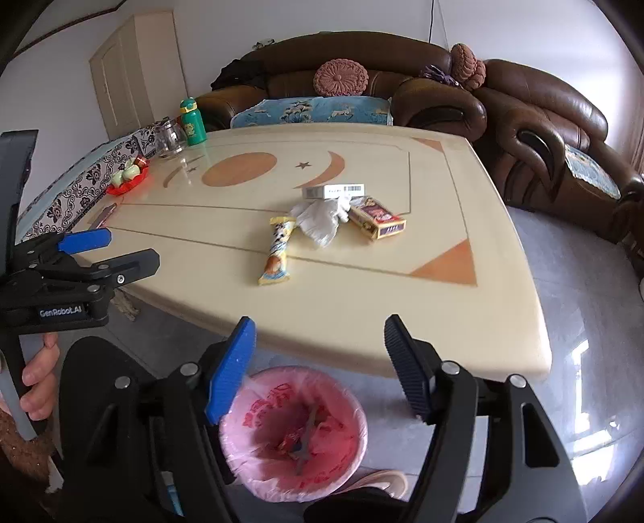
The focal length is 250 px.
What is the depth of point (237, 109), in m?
1.305
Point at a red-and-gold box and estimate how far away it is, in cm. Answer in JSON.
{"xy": [376, 222], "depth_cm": 33.6}
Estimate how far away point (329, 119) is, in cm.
109.5
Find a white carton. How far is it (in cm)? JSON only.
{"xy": [333, 191], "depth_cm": 35.9}
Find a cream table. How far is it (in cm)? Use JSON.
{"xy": [442, 225], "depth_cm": 37.1}
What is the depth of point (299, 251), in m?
0.356
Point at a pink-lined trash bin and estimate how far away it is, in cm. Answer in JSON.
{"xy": [293, 432], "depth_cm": 46.2}
